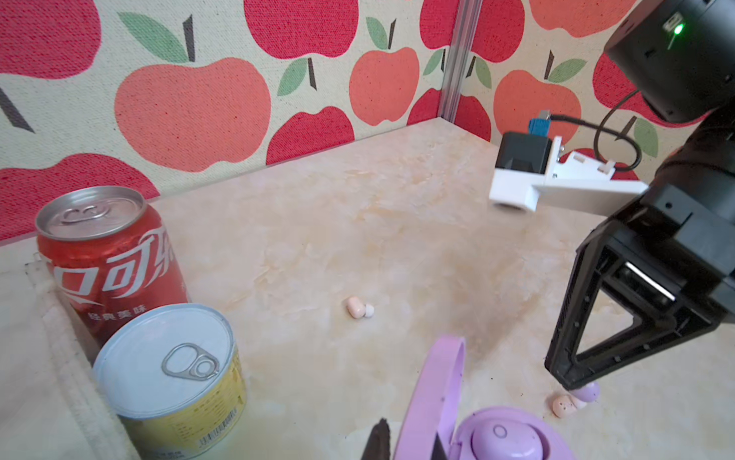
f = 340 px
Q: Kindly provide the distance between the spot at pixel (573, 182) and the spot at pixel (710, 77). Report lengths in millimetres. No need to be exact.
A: 70 millimeters.
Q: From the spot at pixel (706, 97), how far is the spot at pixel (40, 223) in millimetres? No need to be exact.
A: 368 millimeters.
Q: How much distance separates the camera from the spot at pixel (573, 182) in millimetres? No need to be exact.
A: 183 millimeters.
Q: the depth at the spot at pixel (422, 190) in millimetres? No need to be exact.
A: 519 millimeters.
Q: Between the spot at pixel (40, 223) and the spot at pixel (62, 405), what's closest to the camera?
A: The spot at pixel (62, 405).
